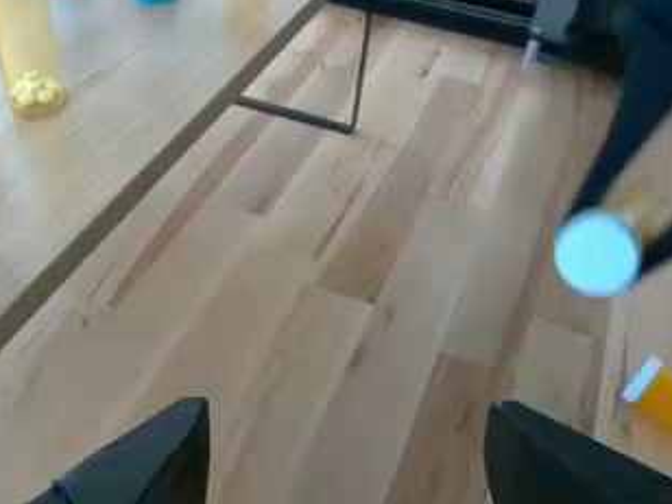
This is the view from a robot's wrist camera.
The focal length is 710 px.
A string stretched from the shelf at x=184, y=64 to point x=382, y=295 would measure 7.1 inches.
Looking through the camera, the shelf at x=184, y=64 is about 12.3 inches away.
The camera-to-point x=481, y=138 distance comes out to 22.1 inches.
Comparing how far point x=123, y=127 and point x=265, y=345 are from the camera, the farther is point x=265, y=345.
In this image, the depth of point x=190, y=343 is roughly 15.0 inches.
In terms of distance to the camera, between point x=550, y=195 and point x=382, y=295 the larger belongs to point x=550, y=195.
